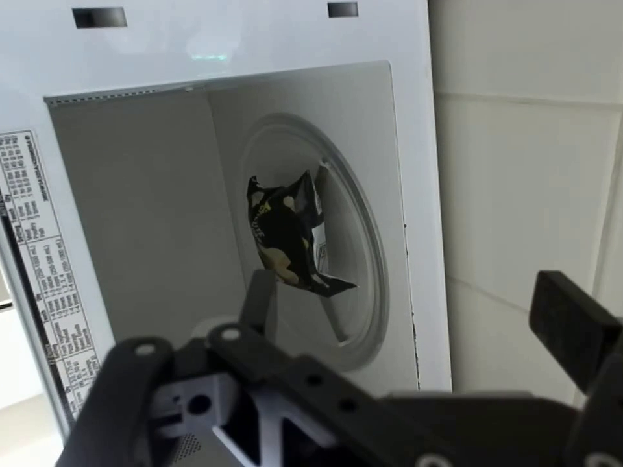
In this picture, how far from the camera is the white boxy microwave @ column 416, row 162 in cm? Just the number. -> 36.5
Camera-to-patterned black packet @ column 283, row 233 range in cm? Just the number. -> 43.9
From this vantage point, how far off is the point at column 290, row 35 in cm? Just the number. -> 29.2
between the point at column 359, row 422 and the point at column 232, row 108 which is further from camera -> point at column 232, row 108
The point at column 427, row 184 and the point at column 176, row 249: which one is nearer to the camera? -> point at column 427, row 184
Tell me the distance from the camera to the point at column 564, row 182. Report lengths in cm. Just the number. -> 31.3
